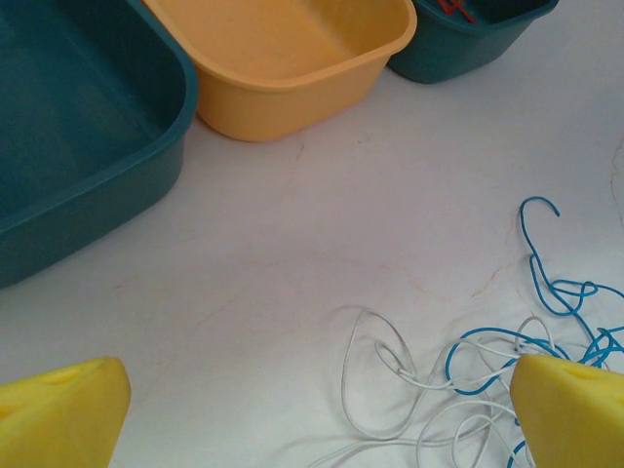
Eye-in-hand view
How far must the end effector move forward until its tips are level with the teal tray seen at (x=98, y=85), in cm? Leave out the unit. 18.7
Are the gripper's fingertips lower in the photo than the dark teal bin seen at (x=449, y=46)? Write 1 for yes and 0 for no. 1
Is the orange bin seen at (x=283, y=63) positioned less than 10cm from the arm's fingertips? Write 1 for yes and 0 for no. 0
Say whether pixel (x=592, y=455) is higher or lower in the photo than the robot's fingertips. lower
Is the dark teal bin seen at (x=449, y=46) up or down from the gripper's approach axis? up
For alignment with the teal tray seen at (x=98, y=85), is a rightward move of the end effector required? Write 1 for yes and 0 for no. 0
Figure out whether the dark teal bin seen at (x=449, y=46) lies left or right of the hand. right
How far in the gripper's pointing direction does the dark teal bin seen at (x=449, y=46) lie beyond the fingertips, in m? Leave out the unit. 0.240
